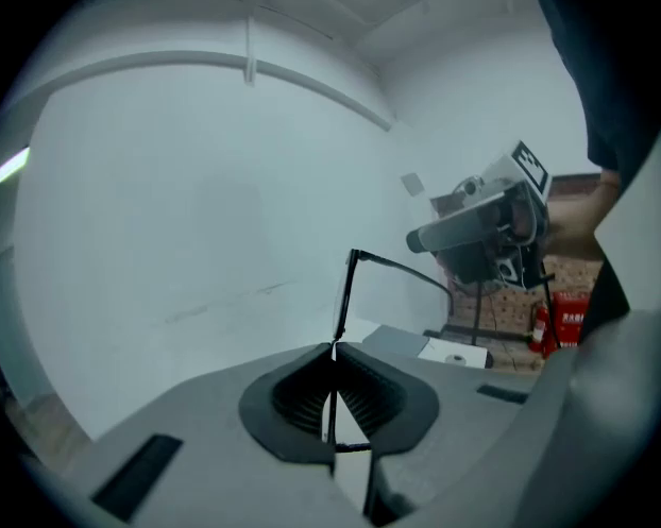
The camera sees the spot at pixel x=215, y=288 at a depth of 440 mm.
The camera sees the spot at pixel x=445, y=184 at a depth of 1130 mm.
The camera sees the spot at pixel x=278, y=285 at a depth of 576 mm.
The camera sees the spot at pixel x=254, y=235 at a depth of 525 mm.
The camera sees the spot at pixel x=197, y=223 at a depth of 406 mm.
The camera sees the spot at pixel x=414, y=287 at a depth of 1344 mm.
